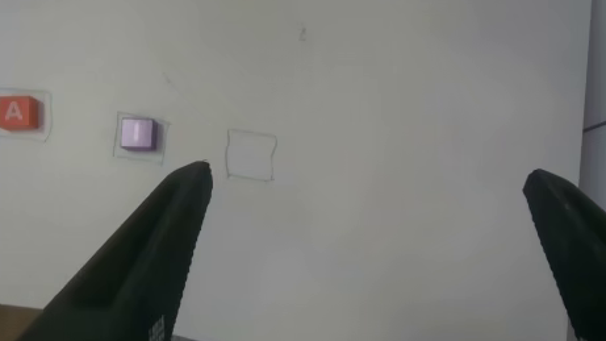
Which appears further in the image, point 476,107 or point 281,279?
point 476,107

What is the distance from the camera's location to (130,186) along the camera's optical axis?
0.438m

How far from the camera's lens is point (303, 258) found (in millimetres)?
435

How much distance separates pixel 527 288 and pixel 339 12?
36.1 cm

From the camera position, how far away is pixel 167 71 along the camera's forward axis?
1.490 feet

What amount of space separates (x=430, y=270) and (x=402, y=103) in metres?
0.181

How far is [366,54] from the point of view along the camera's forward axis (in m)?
0.465

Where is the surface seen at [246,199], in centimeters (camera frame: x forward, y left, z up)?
(44.1, 5.7, -3.0)

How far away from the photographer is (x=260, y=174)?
44.5 cm

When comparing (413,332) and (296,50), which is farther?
(296,50)

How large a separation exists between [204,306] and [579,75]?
48.1 centimetres

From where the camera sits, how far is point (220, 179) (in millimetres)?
442

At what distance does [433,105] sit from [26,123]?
405mm

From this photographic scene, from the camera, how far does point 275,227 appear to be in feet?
1.438

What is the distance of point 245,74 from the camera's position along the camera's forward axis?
0.457 m

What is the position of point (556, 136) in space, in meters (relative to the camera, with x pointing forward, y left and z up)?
(0.460, -0.285, 0.039)

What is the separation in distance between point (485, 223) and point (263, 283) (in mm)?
244

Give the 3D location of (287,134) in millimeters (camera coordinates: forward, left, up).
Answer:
(451, 15, 36)

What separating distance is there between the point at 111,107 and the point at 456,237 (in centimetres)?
38.0

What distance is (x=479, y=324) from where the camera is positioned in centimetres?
43.0

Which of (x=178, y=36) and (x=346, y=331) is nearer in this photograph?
(x=346, y=331)
